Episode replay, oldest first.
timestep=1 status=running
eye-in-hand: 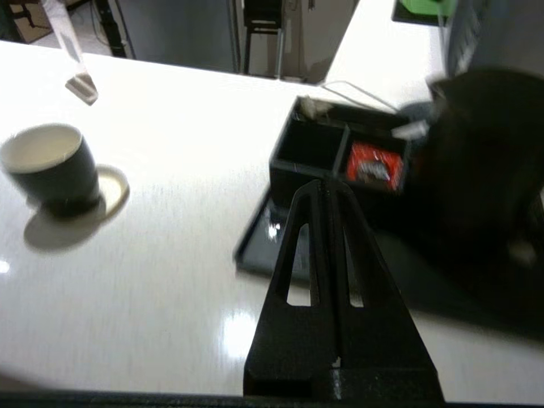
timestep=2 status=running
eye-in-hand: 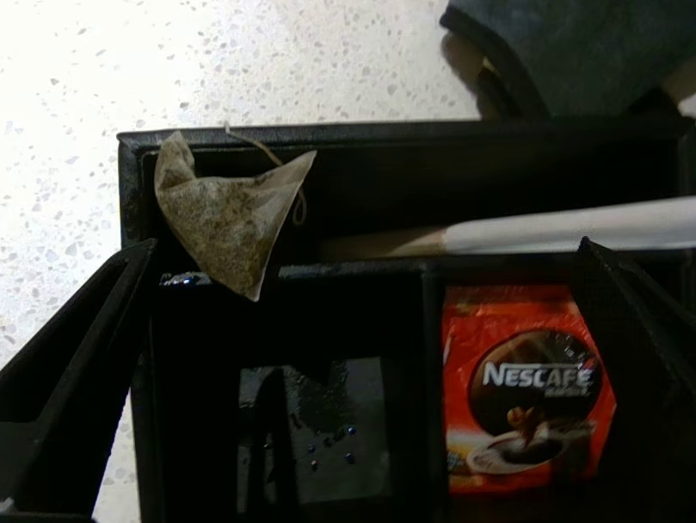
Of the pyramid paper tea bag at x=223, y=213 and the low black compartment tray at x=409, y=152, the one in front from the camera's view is the pyramid paper tea bag.
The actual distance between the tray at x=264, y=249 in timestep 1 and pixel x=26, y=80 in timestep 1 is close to 63.2 centimeters.
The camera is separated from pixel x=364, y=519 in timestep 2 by 19.6 centimeters.
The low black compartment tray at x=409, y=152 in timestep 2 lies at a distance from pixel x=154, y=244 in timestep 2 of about 7.4 centimeters.
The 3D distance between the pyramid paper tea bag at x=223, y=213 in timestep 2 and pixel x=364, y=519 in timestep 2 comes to 12.6 centimeters.
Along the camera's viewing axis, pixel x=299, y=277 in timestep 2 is 14.7 centimeters out.
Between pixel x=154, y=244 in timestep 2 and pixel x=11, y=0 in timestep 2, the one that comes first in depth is pixel x=154, y=244 in timestep 2.
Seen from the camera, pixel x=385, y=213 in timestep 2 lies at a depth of 18.7 centimeters.
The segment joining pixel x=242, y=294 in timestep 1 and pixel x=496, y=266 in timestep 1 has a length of 27.8 centimeters.
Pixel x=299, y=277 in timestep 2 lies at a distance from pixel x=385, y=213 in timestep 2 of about 5.1 centimeters.
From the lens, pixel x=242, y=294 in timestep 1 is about 39.8 centimeters away.
